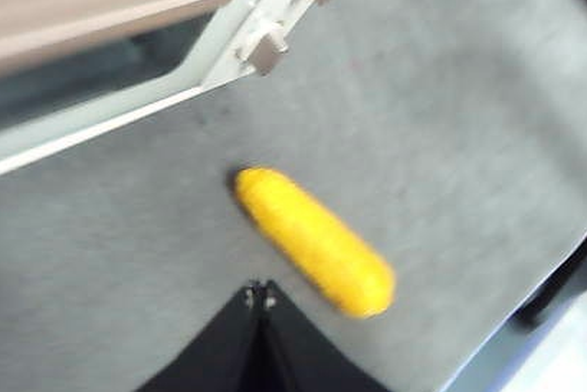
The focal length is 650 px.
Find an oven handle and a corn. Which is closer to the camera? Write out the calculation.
Oven handle: pixel (48, 20), depth ≈ 22.0 cm
Corn: pixel (312, 242), depth ≈ 44.2 cm
Depths: 22.0 < 44.2
Answer: oven handle
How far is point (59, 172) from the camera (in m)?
0.41
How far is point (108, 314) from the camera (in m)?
0.38
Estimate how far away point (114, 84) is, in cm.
36.4
